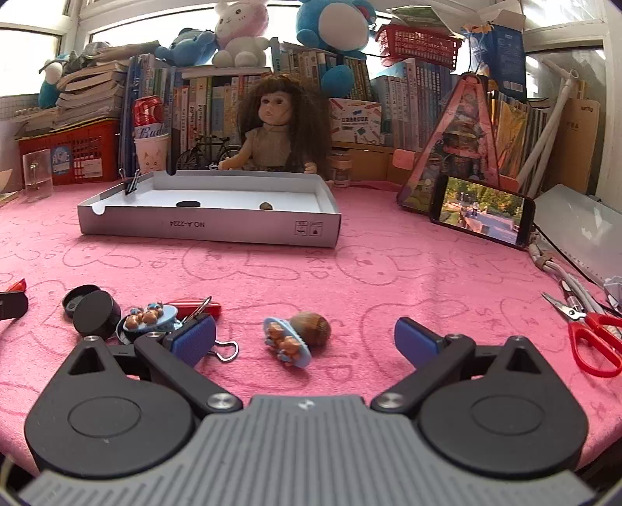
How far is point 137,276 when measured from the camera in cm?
20.7

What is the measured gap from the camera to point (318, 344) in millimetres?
156

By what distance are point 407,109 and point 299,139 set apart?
11.15 inches

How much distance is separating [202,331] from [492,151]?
455mm

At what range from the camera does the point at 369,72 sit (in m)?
0.63

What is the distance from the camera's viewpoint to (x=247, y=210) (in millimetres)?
271

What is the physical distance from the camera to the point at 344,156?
1.818ft

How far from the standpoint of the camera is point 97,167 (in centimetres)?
54.0

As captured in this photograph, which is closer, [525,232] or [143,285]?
[143,285]

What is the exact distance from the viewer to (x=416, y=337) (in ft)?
0.36

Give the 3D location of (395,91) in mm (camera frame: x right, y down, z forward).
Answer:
(197, -351, 564)

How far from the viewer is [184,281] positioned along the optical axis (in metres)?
0.21

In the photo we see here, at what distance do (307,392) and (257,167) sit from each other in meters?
0.48

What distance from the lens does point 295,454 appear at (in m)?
0.04

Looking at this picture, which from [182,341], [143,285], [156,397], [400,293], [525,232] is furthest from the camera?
[525,232]

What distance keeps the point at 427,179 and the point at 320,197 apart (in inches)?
7.10

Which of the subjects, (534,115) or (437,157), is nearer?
(437,157)

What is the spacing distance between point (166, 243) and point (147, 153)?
359 mm

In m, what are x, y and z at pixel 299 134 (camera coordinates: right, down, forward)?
(-0.016, -0.206, 0.498)

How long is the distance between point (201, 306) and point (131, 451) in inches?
5.42

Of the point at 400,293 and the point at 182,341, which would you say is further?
the point at 400,293

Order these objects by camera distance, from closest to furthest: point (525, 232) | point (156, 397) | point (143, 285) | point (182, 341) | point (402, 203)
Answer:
point (156, 397) < point (182, 341) < point (143, 285) < point (525, 232) < point (402, 203)

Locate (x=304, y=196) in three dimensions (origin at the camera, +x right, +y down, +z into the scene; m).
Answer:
(-0.006, -0.085, 0.472)
